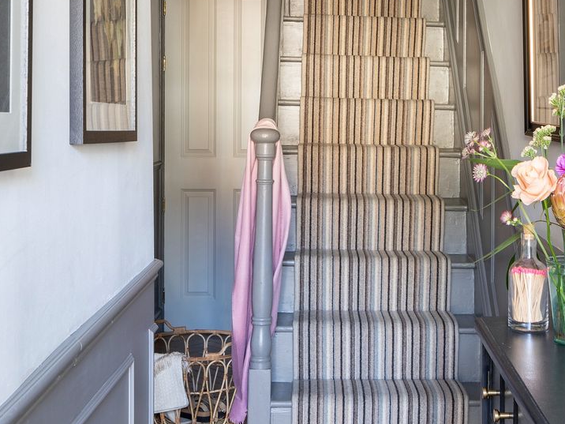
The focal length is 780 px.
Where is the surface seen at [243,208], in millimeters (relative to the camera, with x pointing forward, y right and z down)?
(3217, -156, -14)

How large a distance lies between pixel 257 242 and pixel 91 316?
130 cm

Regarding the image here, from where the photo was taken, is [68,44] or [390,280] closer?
[68,44]

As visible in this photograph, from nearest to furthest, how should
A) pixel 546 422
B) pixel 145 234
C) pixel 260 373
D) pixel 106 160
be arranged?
pixel 546 422 < pixel 106 160 < pixel 145 234 < pixel 260 373

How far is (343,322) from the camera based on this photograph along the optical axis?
10.5ft

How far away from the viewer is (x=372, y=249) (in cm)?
365

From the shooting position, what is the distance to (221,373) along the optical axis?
425 cm

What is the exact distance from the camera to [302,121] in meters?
4.08

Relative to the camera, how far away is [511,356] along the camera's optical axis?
58.8 inches

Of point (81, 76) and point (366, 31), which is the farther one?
point (366, 31)

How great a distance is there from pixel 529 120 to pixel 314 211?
138cm

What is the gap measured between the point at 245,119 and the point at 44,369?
3.81 m

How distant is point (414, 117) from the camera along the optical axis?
403 cm

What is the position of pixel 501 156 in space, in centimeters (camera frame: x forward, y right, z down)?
(291, 83, -21)

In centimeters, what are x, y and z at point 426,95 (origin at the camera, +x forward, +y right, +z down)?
(412, 77, -62)

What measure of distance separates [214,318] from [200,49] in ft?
5.73

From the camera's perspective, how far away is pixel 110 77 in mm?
1844

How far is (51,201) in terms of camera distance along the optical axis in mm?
1478

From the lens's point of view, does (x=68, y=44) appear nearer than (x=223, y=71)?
Yes

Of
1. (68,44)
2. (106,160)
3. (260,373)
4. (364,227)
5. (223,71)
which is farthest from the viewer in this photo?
(223,71)

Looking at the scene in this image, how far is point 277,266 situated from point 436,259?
0.71 meters

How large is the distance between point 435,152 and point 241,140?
1641 millimetres

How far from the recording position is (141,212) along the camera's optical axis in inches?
92.2
